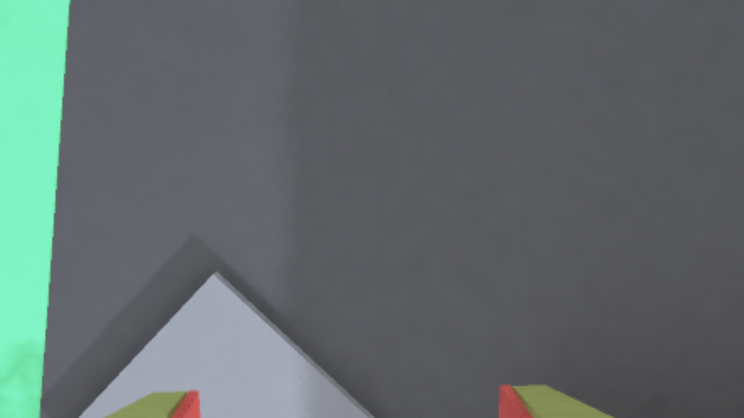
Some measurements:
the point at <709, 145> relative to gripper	right 12.3 cm; up 5.8 cm; forward 9.2 cm
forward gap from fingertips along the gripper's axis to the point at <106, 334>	9.1 cm
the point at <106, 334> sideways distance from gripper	left 8.8 cm
